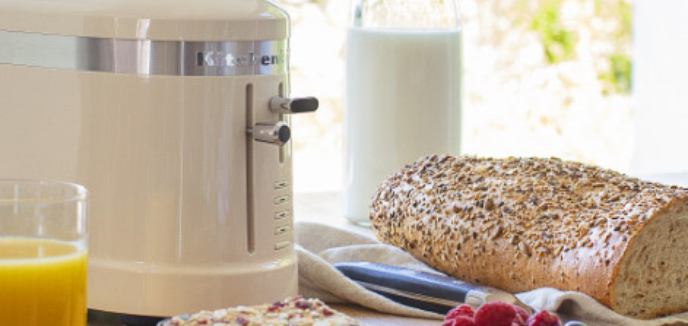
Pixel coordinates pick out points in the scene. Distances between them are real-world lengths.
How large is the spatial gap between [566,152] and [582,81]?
249 mm

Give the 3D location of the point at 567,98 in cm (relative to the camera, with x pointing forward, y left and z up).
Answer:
(450, -72, 21)

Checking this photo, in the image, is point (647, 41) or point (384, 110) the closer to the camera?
point (384, 110)

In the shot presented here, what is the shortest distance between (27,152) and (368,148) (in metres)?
0.55

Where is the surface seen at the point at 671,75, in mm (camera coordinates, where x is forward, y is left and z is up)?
(3565, -836, 225)

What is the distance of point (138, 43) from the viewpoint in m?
1.07

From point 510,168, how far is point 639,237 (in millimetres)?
226

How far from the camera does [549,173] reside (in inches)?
53.2

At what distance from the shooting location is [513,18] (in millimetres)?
4412

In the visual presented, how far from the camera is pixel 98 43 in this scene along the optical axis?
109 cm

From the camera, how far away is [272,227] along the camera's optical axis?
1134 mm

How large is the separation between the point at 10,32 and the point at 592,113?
3.56 metres

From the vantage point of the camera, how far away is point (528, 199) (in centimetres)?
130

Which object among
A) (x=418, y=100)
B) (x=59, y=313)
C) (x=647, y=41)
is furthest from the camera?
(x=647, y=41)

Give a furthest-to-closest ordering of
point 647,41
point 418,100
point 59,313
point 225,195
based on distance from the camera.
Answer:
point 647,41 → point 418,100 → point 225,195 → point 59,313

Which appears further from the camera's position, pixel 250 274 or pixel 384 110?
pixel 384 110

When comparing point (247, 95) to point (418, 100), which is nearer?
point (247, 95)

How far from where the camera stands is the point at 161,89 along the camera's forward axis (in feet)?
3.51

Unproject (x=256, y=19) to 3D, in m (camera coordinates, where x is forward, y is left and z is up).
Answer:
(1.09, 0.07, 0.11)

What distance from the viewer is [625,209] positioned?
121cm

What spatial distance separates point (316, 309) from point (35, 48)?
35 centimetres

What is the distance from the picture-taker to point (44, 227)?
900mm

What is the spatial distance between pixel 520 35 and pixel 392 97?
2.91 meters
